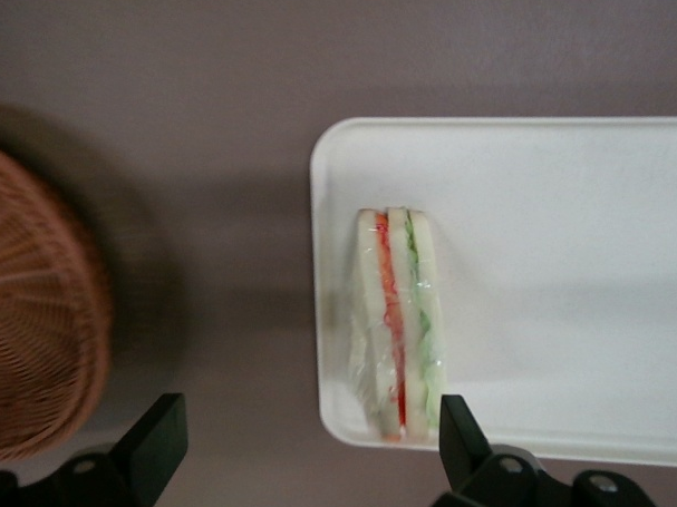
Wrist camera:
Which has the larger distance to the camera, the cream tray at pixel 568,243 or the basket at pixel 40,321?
the basket
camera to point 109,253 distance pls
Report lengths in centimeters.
around 35.2 cm
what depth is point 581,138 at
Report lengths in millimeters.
around 280 mm
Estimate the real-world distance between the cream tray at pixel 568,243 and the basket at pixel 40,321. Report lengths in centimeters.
around 42.1 cm
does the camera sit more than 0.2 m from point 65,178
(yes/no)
yes
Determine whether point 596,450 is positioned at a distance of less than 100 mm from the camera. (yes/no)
no
